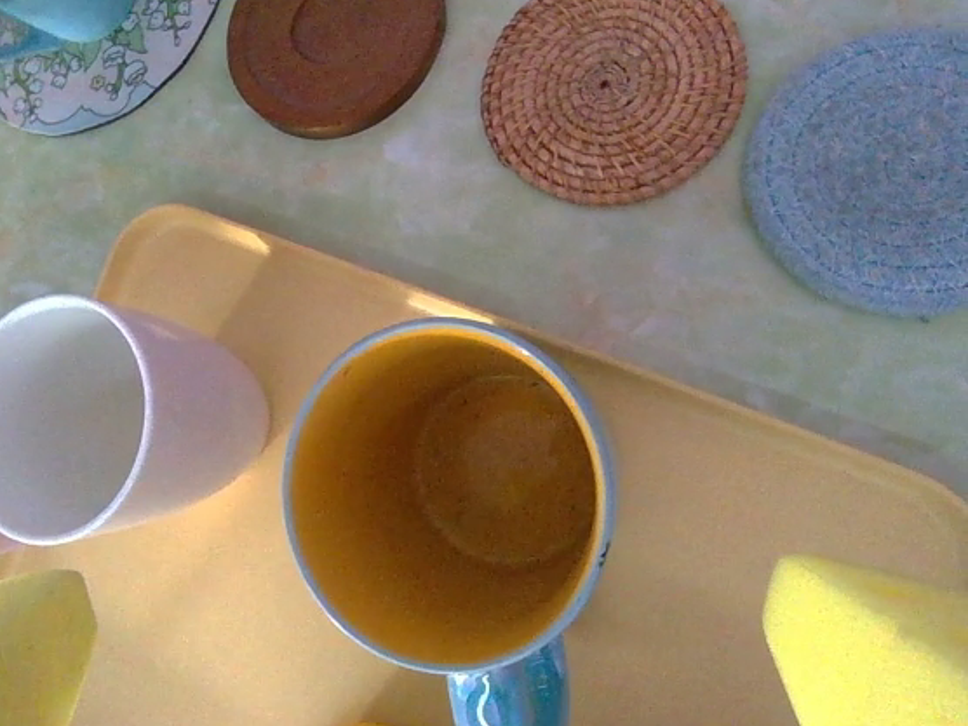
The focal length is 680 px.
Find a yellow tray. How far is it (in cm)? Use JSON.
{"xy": [220, 652], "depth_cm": 29.9}
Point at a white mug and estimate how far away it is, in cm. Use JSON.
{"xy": [103, 416], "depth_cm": 28.3}
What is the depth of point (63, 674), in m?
0.09
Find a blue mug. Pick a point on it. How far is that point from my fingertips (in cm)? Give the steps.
Where the fingertips would meet: pixel (428, 595), depth: about 9.3 cm
Blue mug: pixel (451, 481), depth: about 27.3 cm
Ahead = object depth - fingertip depth = 27.3 - 9.3 = 18.0 cm
Right of the fingertips: about 1.3 cm
Down from the fingertips: about 2.4 cm
Distance = sqrt(ahead^2 + right^2 + down^2) = sqrt(18.0^2 + 1.3^2 + 2.4^2) = 18.2 cm
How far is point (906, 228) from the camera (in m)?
0.24
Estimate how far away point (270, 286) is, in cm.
31.8
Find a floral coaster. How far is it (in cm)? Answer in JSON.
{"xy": [68, 89], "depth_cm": 37.5}
